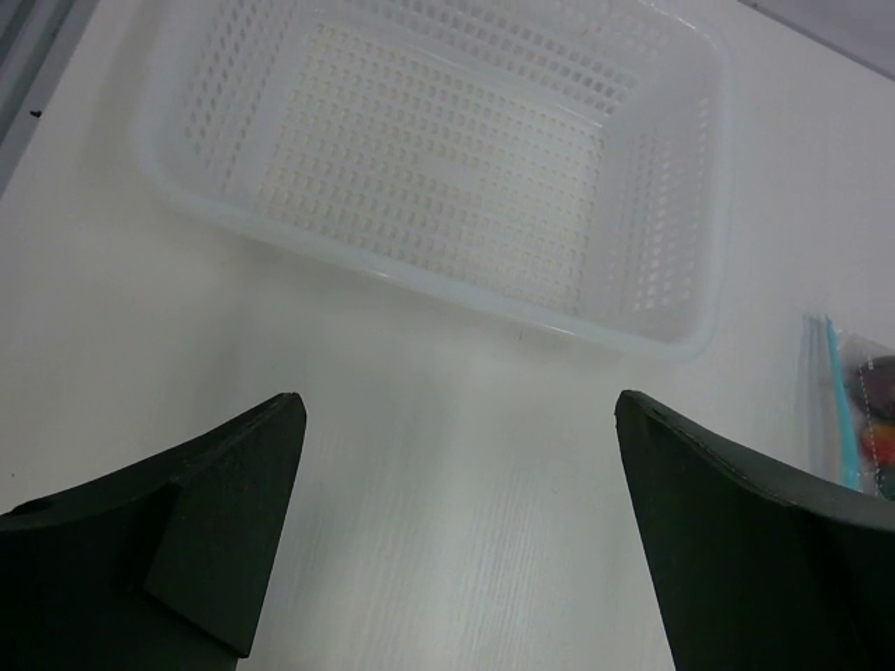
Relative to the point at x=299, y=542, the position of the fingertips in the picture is higher.
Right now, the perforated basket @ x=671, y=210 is 30.5 centimetres from the gripper tips.
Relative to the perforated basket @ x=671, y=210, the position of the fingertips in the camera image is lower.
